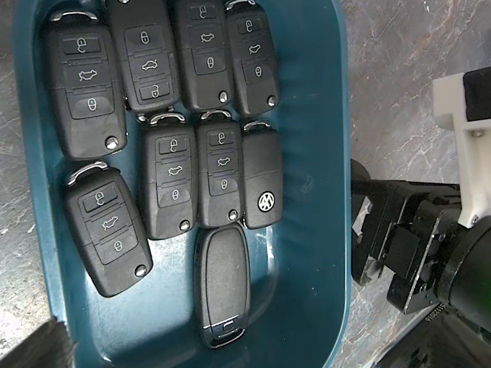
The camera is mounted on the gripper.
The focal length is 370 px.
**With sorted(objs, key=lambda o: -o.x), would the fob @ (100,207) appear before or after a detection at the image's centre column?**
After

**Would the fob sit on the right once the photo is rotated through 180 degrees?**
Yes

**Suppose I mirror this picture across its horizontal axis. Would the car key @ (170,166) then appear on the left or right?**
Left

